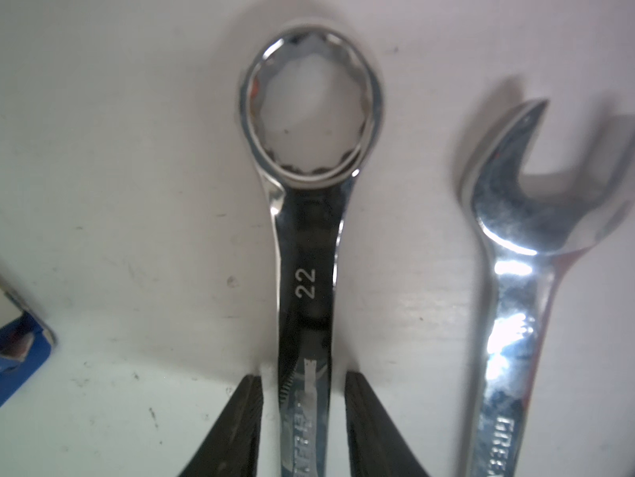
How far away does pixel (353, 72) sit from the point where this was shot? Measure in inches.

2.5

How far away does pixel (372, 270) sit from the point where this was shot? Measure in inches.

3.2

How far away does pixel (233, 327) sit from the point where this was shot? Measure in inches.

3.5

How far away does pixel (234, 225) sit from the point where this was shot? Measure in inches.

3.0

